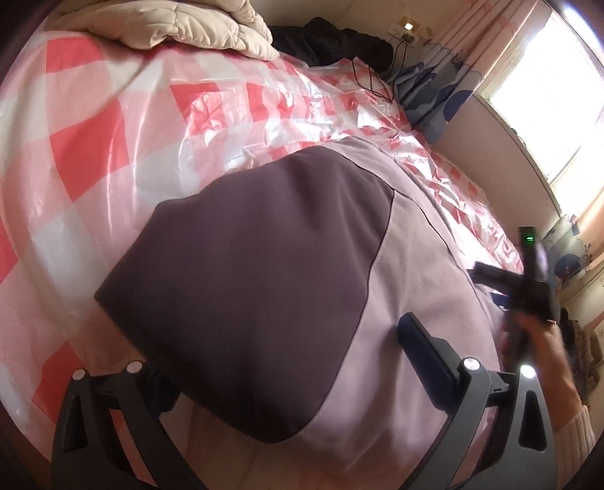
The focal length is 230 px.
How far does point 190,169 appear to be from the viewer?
16.9cm

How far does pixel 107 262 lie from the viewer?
0.101 metres

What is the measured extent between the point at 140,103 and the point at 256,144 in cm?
16.9

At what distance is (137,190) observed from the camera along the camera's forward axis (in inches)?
4.85

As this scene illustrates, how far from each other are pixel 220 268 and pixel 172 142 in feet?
0.420

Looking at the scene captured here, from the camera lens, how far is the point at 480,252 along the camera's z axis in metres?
0.577

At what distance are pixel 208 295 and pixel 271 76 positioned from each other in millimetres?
364

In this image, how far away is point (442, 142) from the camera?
0.840 meters

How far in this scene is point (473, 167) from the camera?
2.734 feet

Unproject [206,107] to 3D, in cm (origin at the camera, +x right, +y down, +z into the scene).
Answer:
(-9.0, -13.8, 17.4)

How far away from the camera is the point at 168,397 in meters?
0.065

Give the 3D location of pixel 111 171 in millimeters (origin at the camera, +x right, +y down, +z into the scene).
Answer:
(-117, -51, 100)

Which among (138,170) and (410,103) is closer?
(138,170)

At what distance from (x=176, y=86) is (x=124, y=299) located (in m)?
0.175

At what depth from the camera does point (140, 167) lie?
0.402ft

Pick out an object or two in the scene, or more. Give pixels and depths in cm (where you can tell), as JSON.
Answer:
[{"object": "cream quilt", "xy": [170, 26]}, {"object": "dark purple folded panel", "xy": [245, 286], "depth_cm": 9.3}]

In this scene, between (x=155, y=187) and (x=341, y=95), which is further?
(x=341, y=95)

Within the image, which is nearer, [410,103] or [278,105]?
[278,105]
